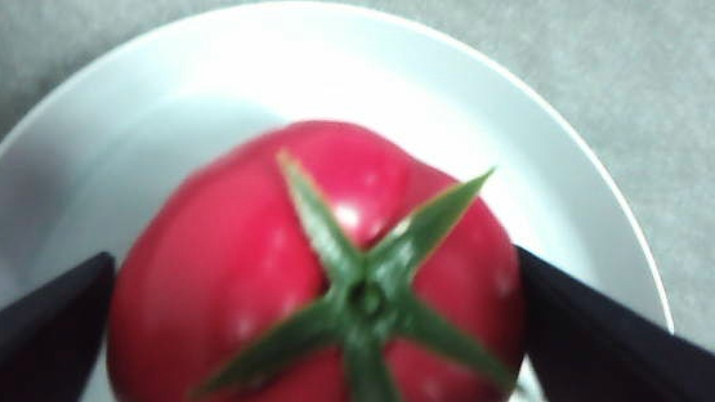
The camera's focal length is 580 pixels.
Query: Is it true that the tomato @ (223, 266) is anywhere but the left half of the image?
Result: no
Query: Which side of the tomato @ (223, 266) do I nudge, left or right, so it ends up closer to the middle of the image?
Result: left
